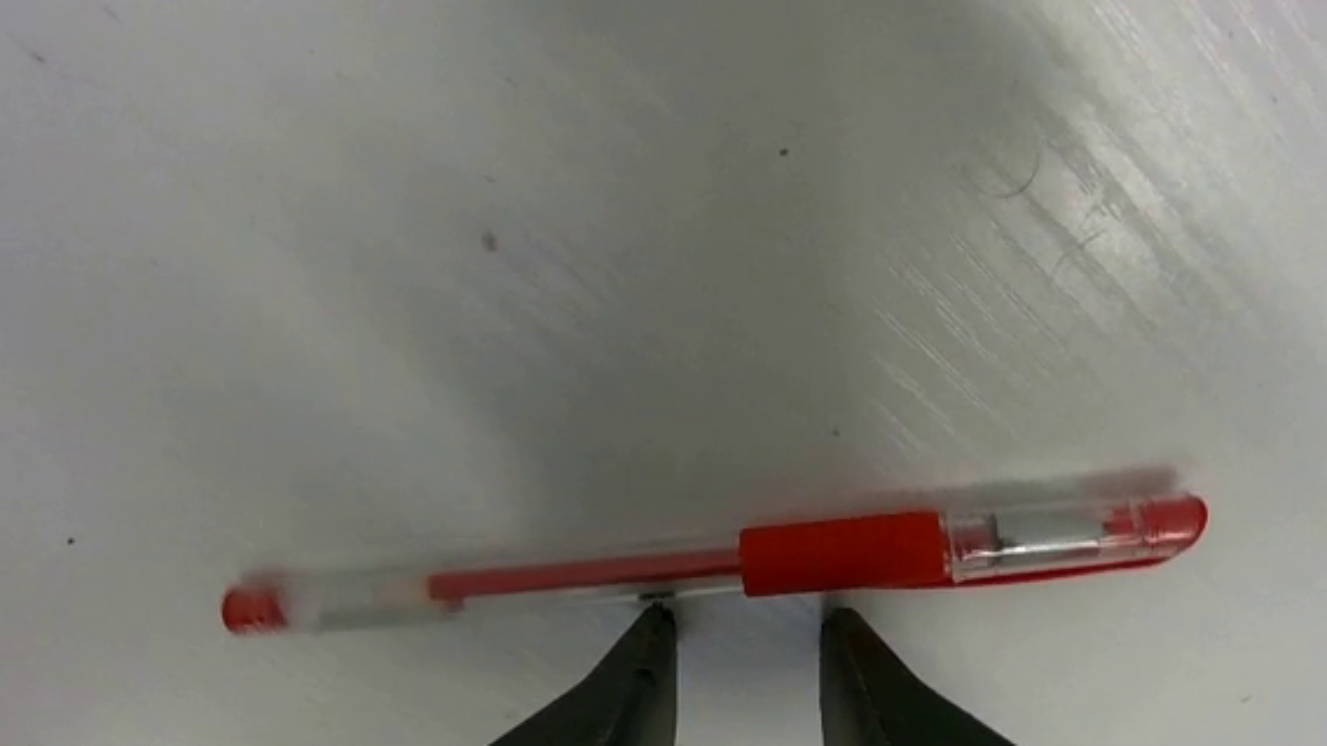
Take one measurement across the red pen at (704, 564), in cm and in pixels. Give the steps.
Actual size ~ 15.0 cm
Endpoints: (226, 596), (1202, 531)
Size in the image = sqrt((1202 - 226)**2 + (596 - 531)**2) = 978 px
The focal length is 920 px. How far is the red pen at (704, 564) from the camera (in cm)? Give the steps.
Distance = focal length * actual size / size in the image = 920 * 15.0 / 978 = 14.1 cm
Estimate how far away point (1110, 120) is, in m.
0.107
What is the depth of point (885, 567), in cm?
13.4
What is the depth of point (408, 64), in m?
0.106
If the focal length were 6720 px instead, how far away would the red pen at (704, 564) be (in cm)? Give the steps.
Distance = focal length * actual size / size in the image = 6720 * 15.0 / 978 = 103.1 cm
